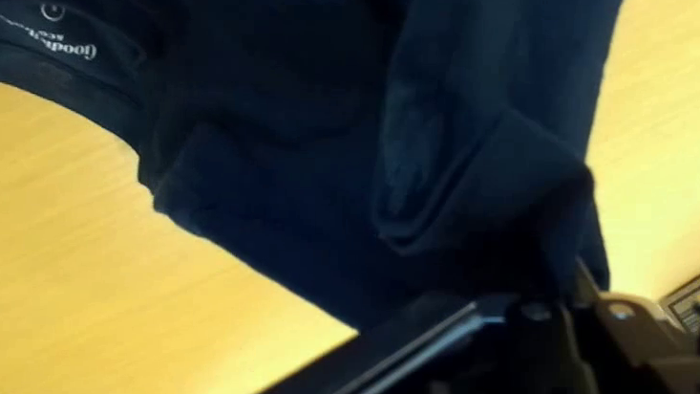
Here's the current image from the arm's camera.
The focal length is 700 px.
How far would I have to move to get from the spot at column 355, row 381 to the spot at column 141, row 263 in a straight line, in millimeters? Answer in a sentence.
Measured in 3D, the distance from the spot at column 355, row 381 to the spot at column 141, row 263 is 322 mm.
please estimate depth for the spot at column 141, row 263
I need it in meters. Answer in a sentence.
The depth of the spot at column 141, row 263 is 0.408 m.
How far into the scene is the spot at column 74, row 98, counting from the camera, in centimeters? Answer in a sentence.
The range from the camera to the spot at column 74, row 98 is 31.7 cm.
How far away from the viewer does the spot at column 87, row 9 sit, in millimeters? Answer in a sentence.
Along the camera's viewing axis, the spot at column 87, row 9 is 285 mm out.
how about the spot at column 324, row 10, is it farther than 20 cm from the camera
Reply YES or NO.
YES
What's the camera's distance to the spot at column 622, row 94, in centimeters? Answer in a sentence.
In this image, the depth of the spot at column 622, row 94 is roughly 39.6 cm.
